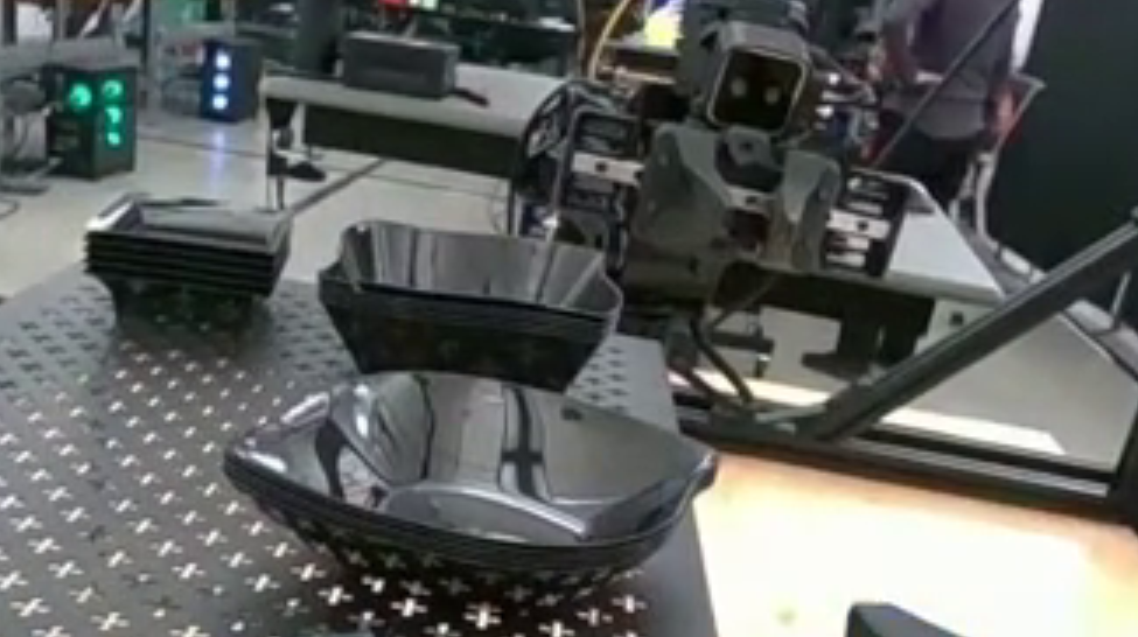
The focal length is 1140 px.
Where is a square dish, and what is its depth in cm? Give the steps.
Position in the image: (463, 295)
Edges: (318, 290), (614, 323)
Apparent size = √((614 − 318)² + (323 − 290)²) = 298 px
Actual size ≈ 8.9 cm
Distance = focal length × actual size ÷ apparent size = 1140 × 8.9 ÷ 298 = 34.0 cm
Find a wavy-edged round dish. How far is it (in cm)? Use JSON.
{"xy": [474, 474], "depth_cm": 26.9}
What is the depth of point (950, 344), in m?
0.793
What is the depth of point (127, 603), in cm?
23.2
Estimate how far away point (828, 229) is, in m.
0.601
